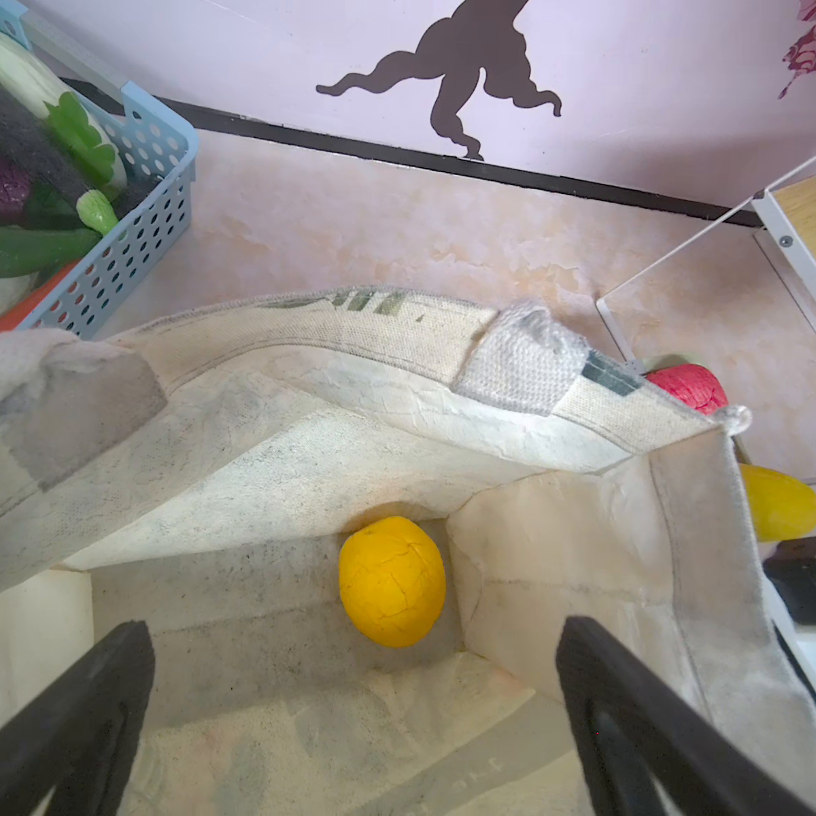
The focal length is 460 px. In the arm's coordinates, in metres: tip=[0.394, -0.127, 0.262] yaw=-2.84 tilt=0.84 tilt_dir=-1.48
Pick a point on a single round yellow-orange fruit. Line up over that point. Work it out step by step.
Single round yellow-orange fruit: at (391, 580)
Where the gripper would land: (269, 591)
Error right in the picture ≈ 0.068 m
Error up in the picture ≈ 0.007 m
Picture right, in the arm's axes = (cos(yaw), sin(yaw)) = (cos(-2.84), sin(-2.84)) = (-0.955, -0.297)
Picture up, in the arm's axes = (-sin(yaw), cos(yaw)) = (0.297, -0.955)
Move = error right · picture right + error up · picture up = 0.068 · (-0.955, -0.297) + 0.007 · (0.297, -0.955) = (-0.063, -0.027) m
Goal = tip + move = (0.394, -0.127) + (-0.063, -0.027) = (0.331, -0.154) m
Distance to move = √((-0.063)² + (-0.027)²) = 0.069 m
Lined up before moving (within 0.02 m)? 0.069 ≥ 0.02, so no
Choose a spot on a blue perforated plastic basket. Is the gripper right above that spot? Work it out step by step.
Blue perforated plastic basket: at (145, 233)
Where the gripper would land: (269, 591)
Error right in the picture ≈ -0.103 m
Error up in the picture ≈ 0.224 m
Picture right, in the arm's axes = (cos(yaw), sin(yaw)) = (cos(-2.84), sin(-2.84)) = (-0.955, -0.297)
Picture up, in the arm's axes = (-sin(yaw), cos(yaw)) = (0.297, -0.955)
Move = error right · picture right + error up · picture up = -0.103 · (-0.955, -0.297) + 0.224 · (0.297, -0.955) = (0.165, -0.183) m
Goal = tip + move = (0.394, -0.127) + (0.165, -0.183) = (0.559, -0.310) m
Distance to move = √(0.165² + (-0.183)²) = 0.246 m
Lined up (within 0.02 m)? 0.246 ≥ 0.02, so no
